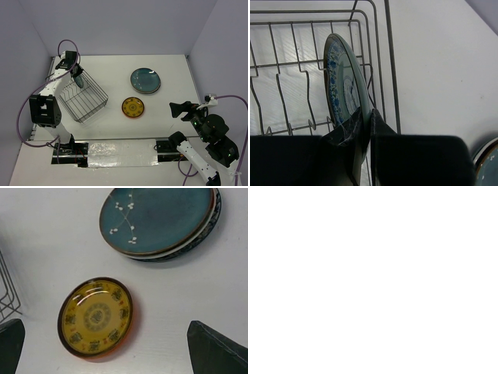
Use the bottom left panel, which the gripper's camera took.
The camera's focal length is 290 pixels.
The off-center distance of the dark teal plate near (156, 207) from the gripper centerline is 0.083 metres to the right.
Right now, the orange plate near (96, 317) is 0.376 metres from the gripper tips.
The along-axis distance from the fingertips to the dark teal plate near (156, 207) works out to 0.396 metres.
